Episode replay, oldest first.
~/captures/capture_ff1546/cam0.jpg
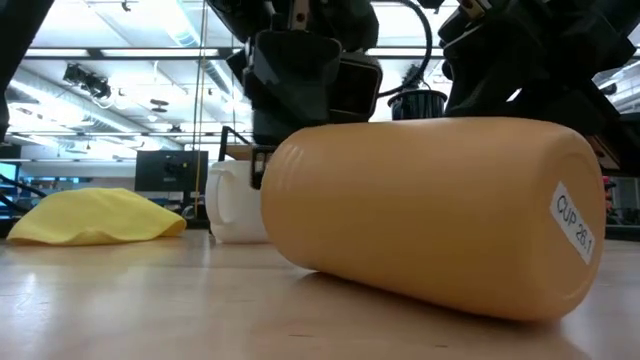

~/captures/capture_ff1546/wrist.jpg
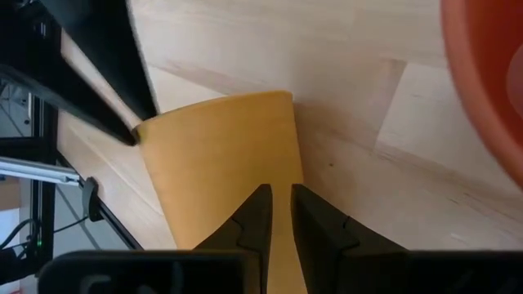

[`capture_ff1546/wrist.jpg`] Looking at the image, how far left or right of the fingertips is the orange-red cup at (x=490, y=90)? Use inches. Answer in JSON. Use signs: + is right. {"right_in": 3.2}
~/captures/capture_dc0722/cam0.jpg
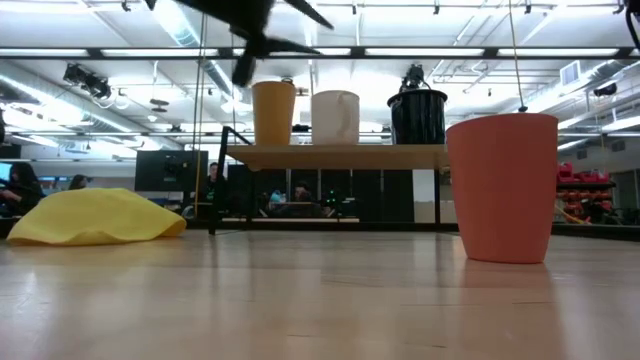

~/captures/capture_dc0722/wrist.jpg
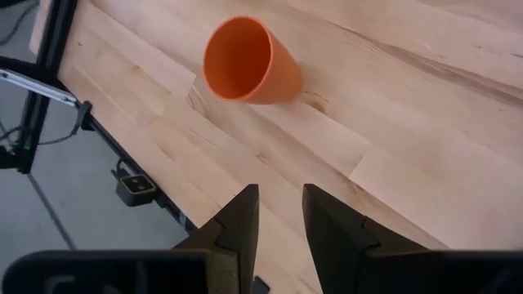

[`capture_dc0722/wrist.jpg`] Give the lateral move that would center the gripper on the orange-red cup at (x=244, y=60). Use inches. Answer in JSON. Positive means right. {"right_in": -1.0}
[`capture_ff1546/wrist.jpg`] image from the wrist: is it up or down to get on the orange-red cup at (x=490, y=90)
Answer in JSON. {"answer": "up"}
